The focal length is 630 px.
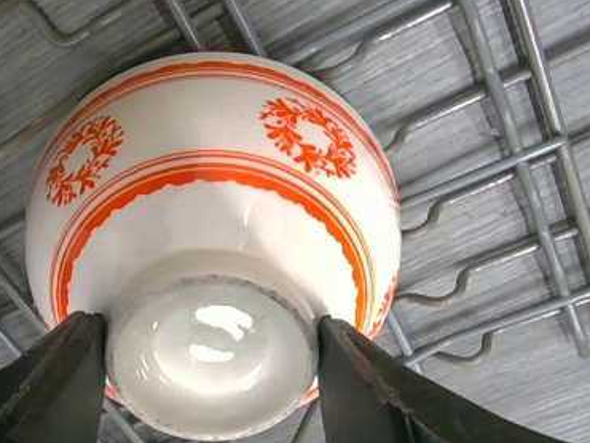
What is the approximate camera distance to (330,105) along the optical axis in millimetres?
162

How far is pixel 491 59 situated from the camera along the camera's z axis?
188mm

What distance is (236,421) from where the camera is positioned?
0.146 m

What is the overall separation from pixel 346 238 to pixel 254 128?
0.110ft

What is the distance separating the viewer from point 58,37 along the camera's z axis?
17.7cm

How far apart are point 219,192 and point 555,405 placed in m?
0.077

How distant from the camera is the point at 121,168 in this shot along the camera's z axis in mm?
141

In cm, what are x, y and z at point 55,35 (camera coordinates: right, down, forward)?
(-7.0, -5.4, 17.7)

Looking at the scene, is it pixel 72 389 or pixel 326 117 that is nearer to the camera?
pixel 72 389

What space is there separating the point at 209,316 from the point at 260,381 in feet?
0.071

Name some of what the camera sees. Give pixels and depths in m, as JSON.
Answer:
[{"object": "small white-and-red bowl", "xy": [208, 182], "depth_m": 0.137}]

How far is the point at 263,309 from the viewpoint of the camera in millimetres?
133

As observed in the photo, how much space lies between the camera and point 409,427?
0.302 feet

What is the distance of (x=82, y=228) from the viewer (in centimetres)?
14.2

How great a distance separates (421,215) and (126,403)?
0.382 ft

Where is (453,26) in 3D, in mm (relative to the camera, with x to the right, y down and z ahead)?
(45, -55, 186)

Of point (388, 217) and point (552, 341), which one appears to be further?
point (552, 341)

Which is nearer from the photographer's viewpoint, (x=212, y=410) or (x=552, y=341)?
(x=212, y=410)
